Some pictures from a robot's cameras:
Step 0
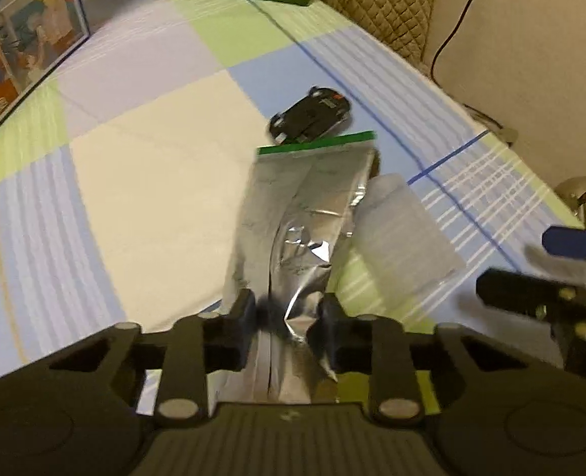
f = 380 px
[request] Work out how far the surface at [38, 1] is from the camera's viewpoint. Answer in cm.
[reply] 22.8
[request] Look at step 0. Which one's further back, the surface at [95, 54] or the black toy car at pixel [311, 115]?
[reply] surface at [95, 54]
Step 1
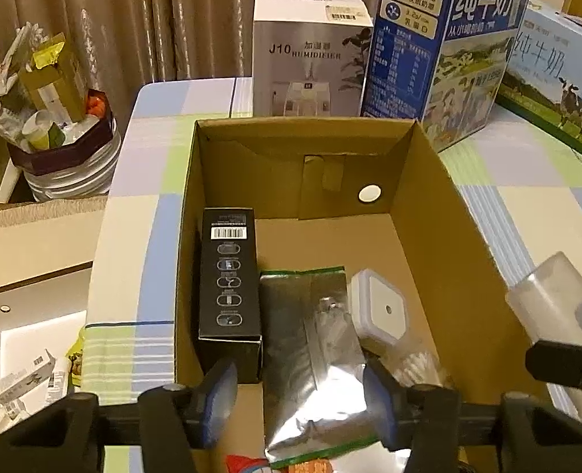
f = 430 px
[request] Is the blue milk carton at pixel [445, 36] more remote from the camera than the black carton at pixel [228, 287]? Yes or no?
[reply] Yes
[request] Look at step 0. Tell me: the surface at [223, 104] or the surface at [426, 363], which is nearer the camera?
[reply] surface at [426, 363]
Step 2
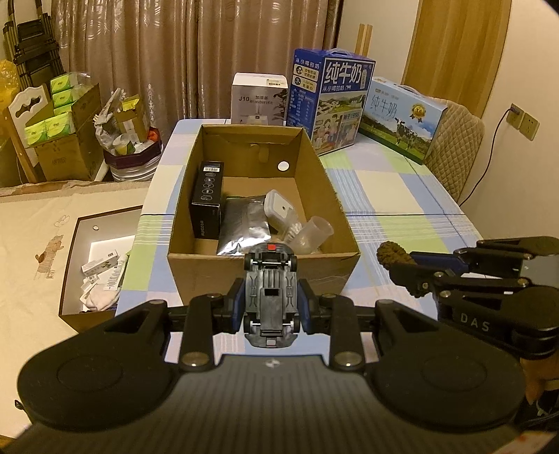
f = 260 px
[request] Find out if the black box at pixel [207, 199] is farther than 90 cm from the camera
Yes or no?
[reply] No
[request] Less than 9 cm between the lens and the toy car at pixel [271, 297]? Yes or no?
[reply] No
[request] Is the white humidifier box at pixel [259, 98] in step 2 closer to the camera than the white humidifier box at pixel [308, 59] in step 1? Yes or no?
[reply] No
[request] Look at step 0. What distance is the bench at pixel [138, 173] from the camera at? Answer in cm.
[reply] 24.5
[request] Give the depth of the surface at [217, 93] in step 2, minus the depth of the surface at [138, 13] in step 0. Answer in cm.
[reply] 118.4
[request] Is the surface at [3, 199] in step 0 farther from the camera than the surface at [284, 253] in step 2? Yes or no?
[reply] Yes
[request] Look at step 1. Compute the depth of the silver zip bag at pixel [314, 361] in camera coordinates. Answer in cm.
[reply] 30.2
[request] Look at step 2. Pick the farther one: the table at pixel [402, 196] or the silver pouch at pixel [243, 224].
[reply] table
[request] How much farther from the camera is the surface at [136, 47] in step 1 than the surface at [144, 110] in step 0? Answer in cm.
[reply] 116.2
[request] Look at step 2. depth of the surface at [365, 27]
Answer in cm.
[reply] 91.1
